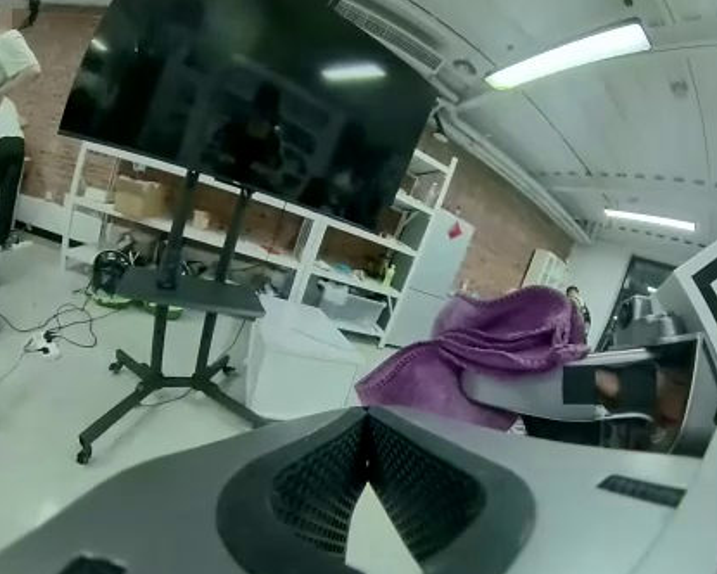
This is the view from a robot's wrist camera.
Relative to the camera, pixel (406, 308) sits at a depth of 262 centimeters.
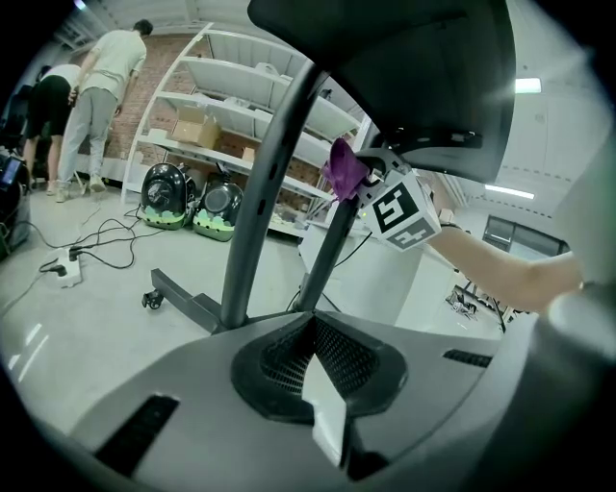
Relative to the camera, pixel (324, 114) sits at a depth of 123 centimeters.
